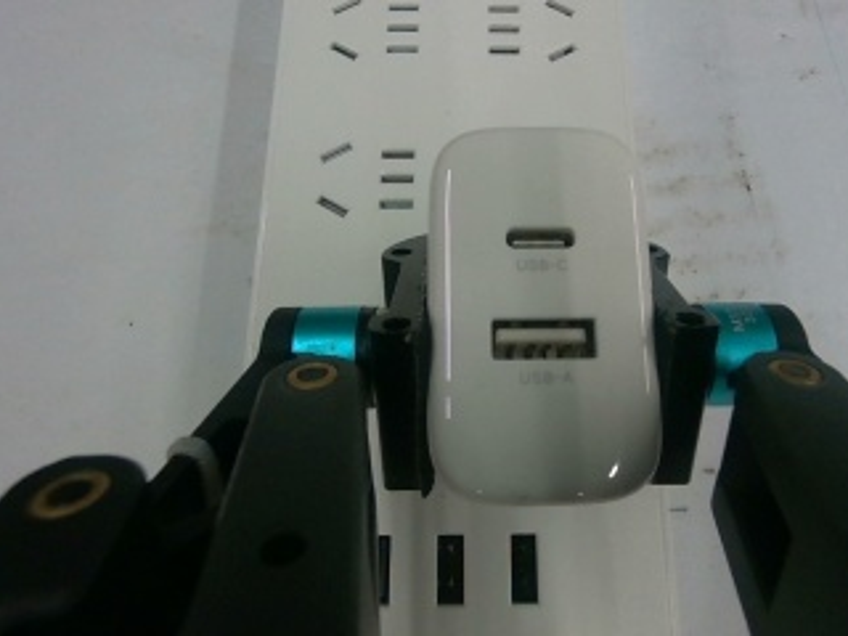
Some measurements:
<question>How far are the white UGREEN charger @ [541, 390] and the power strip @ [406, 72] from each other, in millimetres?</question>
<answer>Looks like 92 mm.</answer>
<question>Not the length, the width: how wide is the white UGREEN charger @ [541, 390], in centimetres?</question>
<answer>3.4 cm, roughly.</answer>
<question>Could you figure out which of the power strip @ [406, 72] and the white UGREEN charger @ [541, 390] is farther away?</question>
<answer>The farther one is the power strip.</answer>
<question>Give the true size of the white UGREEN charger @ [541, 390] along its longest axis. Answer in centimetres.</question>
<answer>It's about 5.9 cm long.</answer>
